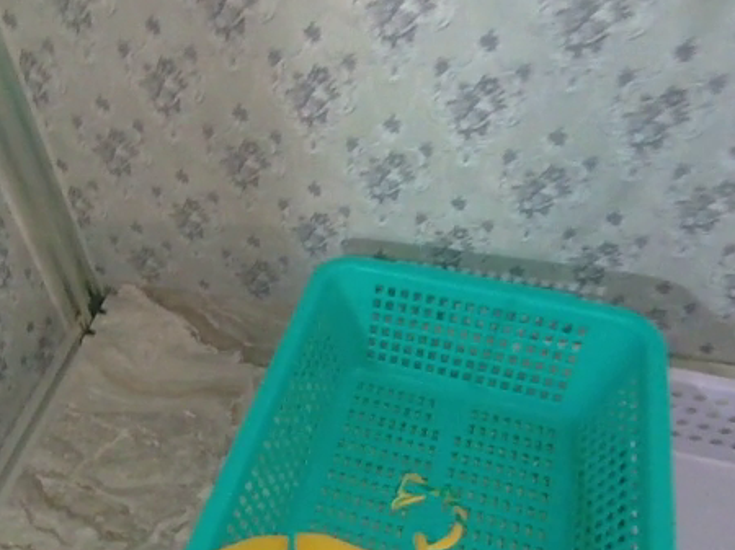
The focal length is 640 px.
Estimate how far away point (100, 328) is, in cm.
64.1
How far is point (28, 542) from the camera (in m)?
0.493
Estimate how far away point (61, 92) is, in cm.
51.5
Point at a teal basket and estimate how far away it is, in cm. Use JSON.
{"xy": [436, 403], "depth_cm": 54.9}
